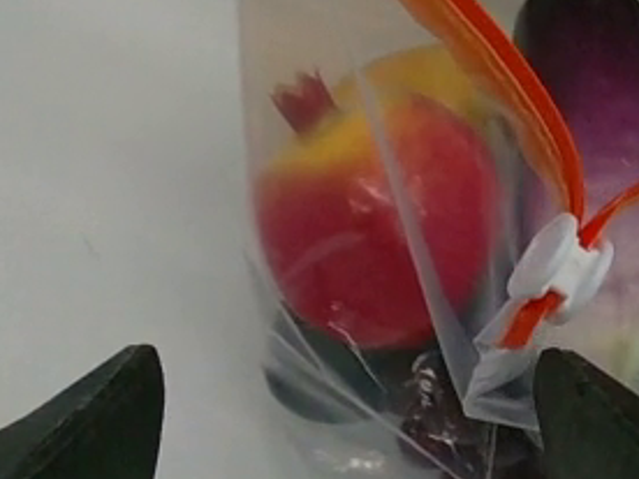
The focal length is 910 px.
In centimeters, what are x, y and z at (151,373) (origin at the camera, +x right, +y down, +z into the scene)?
(-2.6, 2.1, 14.2)

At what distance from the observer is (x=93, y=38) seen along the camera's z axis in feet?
1.59

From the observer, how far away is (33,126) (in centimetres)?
47.3

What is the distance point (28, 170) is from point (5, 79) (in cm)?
6.1

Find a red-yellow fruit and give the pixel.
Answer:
(355,218)

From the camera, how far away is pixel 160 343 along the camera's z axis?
0.40m

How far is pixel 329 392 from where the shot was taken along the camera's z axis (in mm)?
369

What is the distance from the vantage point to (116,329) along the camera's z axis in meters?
0.41

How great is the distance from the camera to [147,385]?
0.460 feet

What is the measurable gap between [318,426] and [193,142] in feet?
0.51

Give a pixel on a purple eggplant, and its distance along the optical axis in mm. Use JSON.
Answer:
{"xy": [598, 91], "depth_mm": 264}

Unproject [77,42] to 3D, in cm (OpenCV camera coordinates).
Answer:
(-12.7, -10.4, 48.6)

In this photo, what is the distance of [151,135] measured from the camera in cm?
44.8

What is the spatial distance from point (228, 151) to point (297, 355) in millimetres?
109

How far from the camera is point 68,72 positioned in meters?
0.48

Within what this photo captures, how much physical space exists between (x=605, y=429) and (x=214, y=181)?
32.9cm
